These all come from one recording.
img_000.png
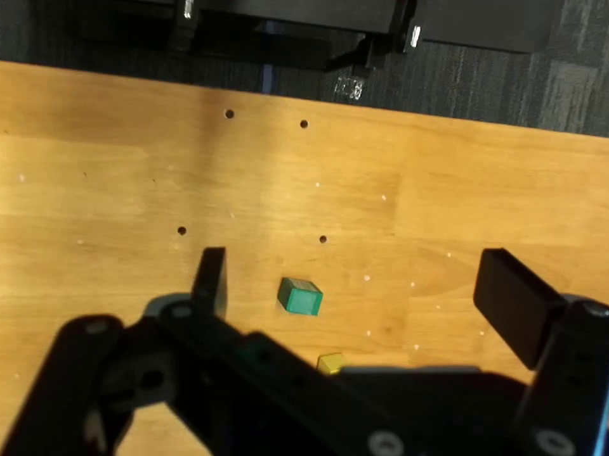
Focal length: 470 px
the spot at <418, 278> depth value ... 0.59m
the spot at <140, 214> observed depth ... 0.48m
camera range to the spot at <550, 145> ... 0.61m
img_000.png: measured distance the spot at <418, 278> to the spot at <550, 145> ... 0.24m
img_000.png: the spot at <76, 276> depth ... 0.47m
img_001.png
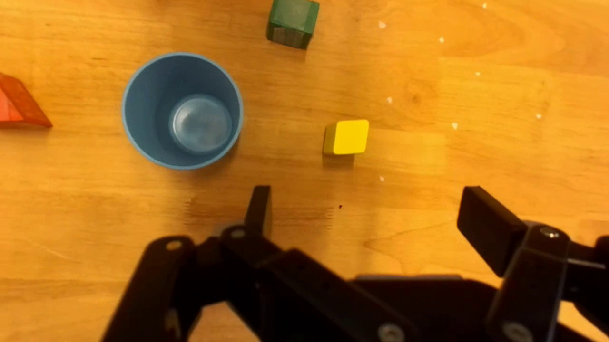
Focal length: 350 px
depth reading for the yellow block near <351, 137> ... 0.30m
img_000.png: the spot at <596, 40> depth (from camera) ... 1.55m
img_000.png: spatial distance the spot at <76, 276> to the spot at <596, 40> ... 1.71m
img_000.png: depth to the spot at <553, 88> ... 1.53m
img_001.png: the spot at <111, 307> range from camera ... 0.31m
